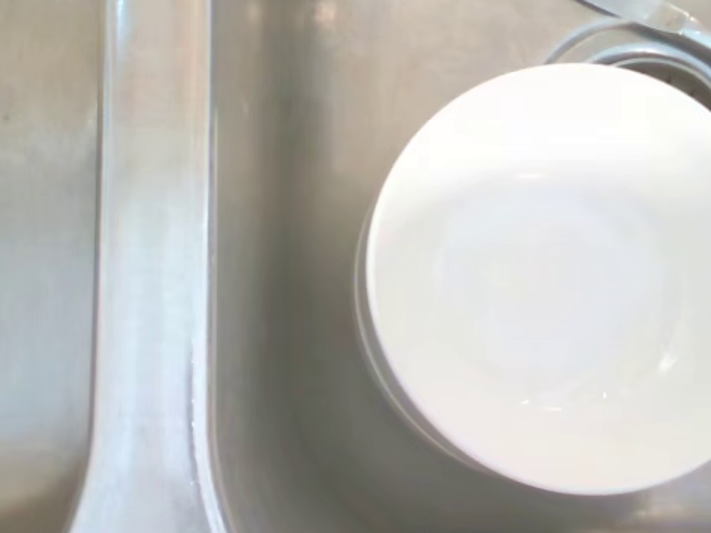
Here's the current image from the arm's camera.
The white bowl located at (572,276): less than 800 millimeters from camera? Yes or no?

Yes.

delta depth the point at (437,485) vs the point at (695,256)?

101 millimeters.

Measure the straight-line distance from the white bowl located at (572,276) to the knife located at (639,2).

173 millimeters.

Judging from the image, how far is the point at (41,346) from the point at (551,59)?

265 millimeters.

